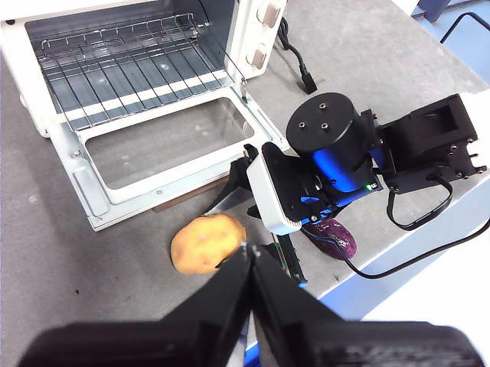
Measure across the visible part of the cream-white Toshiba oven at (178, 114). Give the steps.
True size ≈ 31.4 cm
Endpoints: (31, 116), (264, 113)
Size in pixels = √((264 - 31)² + (116 - 113)²) = 233 px
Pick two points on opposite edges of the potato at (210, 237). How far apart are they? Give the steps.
True size ≈ 9.0 cm
Endpoints: (178, 270), (231, 216)
Size in pixels = √((231 - 178)² + (270 - 216)²) = 76 px
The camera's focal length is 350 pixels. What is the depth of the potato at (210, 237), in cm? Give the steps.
Distance from the camera = focal length · true size / size in pixels = 350 · 9.0 / 76 = 41.4 cm
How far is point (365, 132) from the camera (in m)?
0.285
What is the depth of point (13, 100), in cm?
50.8
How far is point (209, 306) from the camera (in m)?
0.084
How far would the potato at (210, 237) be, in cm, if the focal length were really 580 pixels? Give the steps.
Distance from the camera = focal length · true size / size in pixels = 580 · 9.0 / 76 = 68.7 cm
